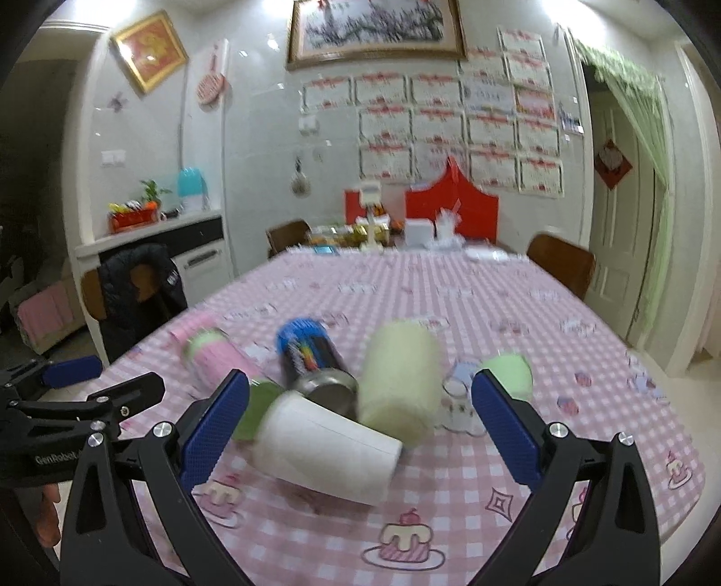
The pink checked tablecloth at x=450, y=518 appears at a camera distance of 14.5 cm.
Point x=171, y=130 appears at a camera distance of 122.7 cm.
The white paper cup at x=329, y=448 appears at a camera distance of 15.8 cm.
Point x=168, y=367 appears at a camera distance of 31.2 cm.
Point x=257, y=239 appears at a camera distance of 153.9 cm.
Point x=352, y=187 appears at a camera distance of 133.9 cm.
